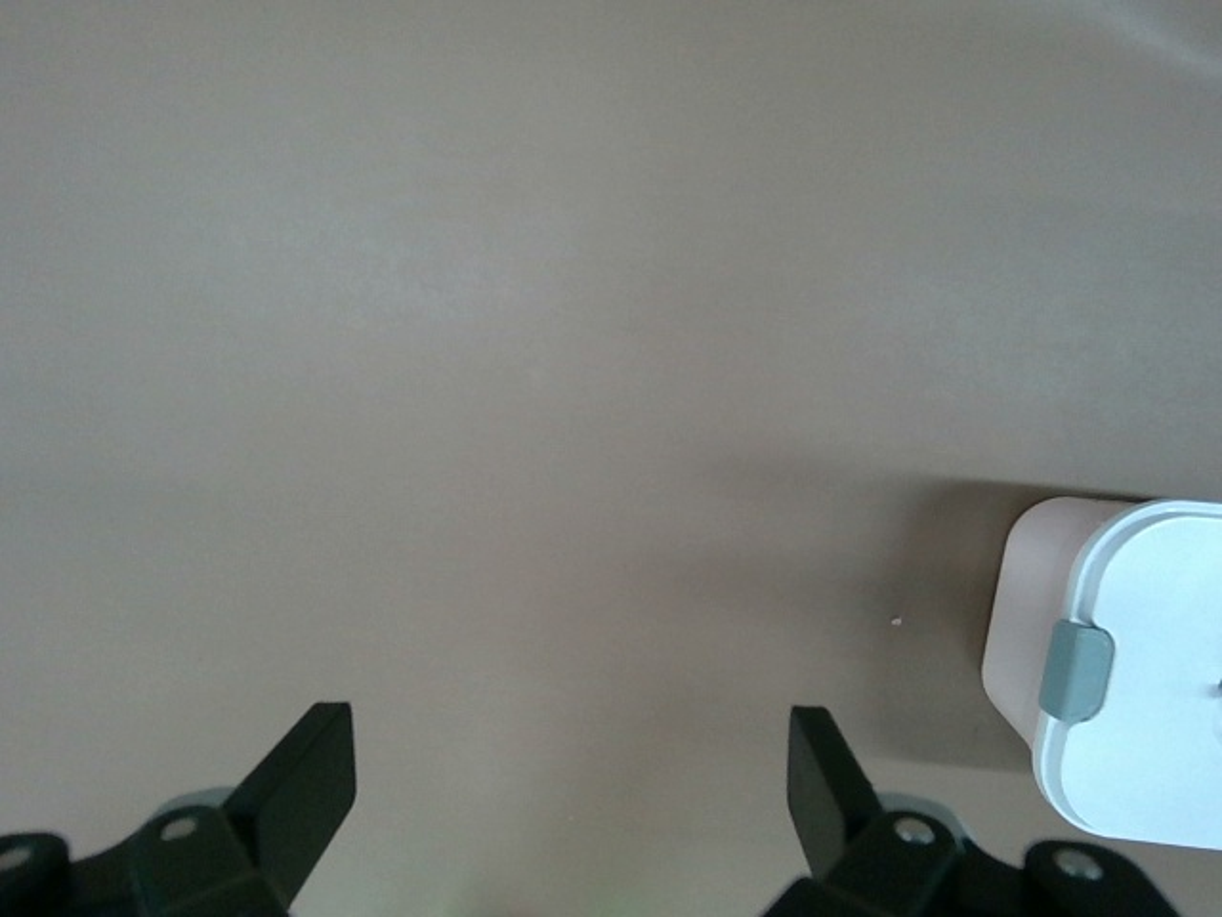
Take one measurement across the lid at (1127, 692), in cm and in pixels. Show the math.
Actual size ~ 22.5 cm
Edges: (1127, 512), (1127, 837)
Size in the image = 837 - 512 = 325 px
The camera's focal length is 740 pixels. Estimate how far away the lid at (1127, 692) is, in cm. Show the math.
Depth = focal length * actual size / size in the image = 740 * 22.5 / 325 = 51.2 cm
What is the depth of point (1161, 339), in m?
0.601
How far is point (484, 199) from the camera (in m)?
0.578
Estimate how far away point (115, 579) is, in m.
0.620
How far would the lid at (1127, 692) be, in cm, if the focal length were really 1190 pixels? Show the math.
Depth = focal length * actual size / size in the image = 1190 * 22.5 / 325 = 82.4 cm
